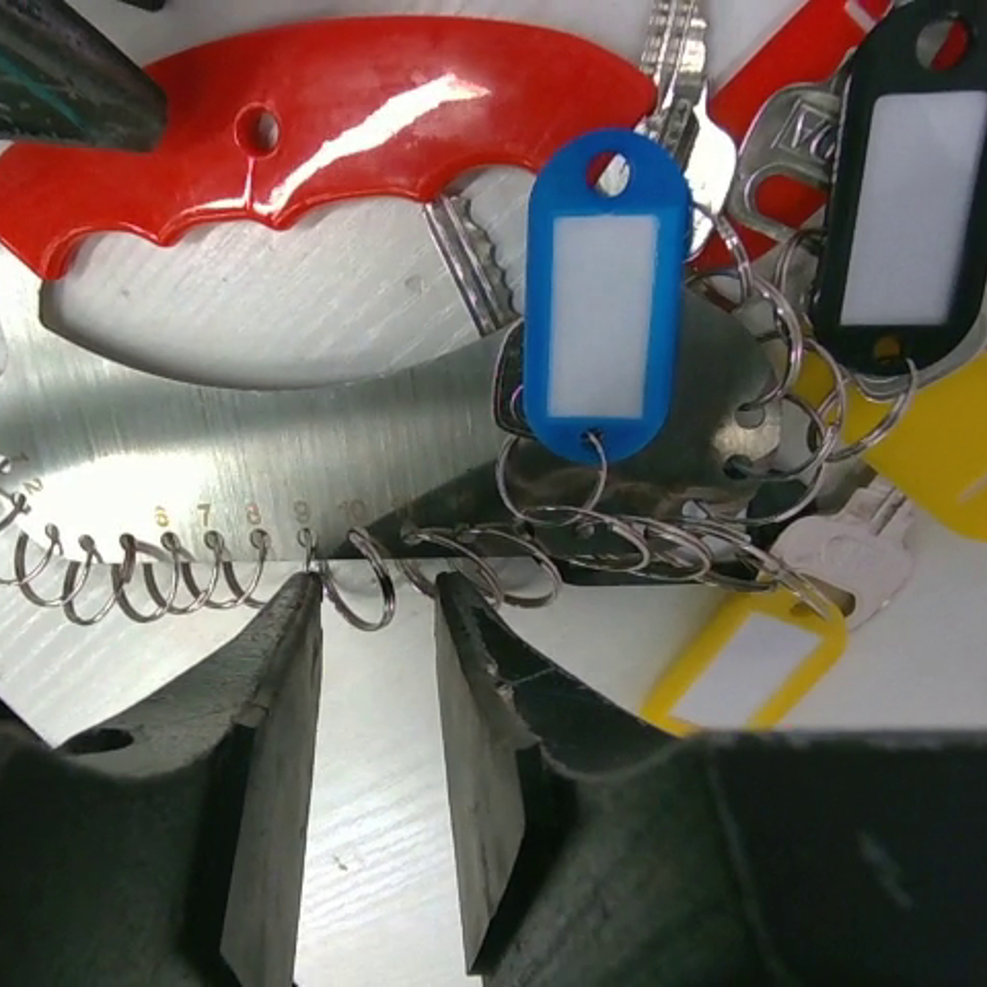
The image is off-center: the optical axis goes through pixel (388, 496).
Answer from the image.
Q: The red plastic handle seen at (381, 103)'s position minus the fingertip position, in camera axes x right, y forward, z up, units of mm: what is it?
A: (1, -30, 76)
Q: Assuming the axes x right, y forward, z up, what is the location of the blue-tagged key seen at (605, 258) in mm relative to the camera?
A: (31, 115, 34)
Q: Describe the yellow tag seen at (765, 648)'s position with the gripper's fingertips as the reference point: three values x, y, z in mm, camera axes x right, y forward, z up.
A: (70, -6, -11)
